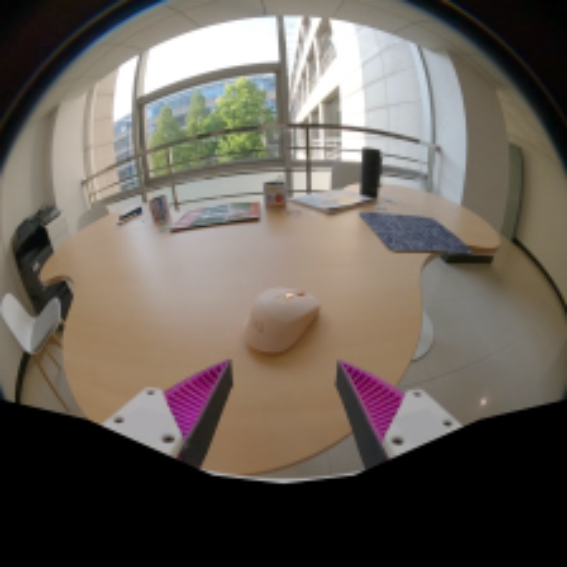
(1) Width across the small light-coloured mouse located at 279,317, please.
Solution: Somewhere near 3.1 inches.
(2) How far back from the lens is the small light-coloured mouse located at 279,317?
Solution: Roughly 10.0 inches from the viewpoint.
